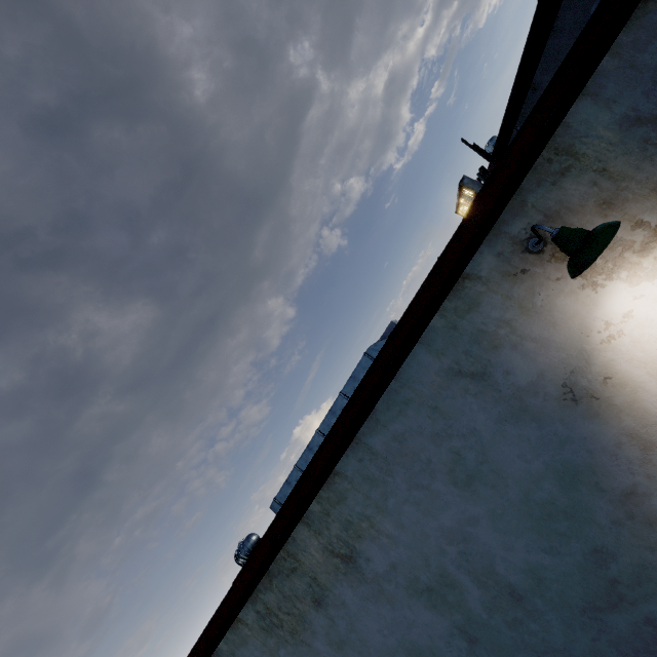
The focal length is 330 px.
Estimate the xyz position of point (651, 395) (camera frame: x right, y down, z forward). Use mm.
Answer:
(2662, 554, 2709)

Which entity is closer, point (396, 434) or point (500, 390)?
point (500, 390)

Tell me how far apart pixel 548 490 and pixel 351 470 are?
186 cm

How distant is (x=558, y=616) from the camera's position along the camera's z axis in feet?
9.86

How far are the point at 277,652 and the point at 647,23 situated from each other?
7278 mm

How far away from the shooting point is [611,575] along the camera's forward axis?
286cm

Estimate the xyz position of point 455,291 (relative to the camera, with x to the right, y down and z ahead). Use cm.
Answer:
(122, -36, 317)

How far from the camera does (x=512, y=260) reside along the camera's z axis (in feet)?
9.84

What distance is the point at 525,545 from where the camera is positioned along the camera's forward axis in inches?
121

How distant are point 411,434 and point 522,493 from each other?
1.10 m

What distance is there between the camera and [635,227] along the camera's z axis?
106 inches

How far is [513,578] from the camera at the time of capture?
312cm

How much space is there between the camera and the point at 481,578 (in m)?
3.21

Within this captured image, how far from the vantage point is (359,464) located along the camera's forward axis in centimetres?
357

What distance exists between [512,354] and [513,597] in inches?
91.4

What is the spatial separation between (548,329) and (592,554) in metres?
2.02

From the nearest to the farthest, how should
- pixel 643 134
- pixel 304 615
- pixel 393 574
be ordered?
pixel 643 134, pixel 393 574, pixel 304 615

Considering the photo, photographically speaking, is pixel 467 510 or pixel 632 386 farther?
pixel 467 510

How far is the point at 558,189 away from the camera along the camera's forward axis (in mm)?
2855

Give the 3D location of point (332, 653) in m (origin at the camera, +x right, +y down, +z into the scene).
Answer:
(0.04, 3.74, 3.79)

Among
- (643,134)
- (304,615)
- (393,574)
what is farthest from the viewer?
(304,615)

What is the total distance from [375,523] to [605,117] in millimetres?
4324

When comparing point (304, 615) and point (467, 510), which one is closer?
point (467, 510)
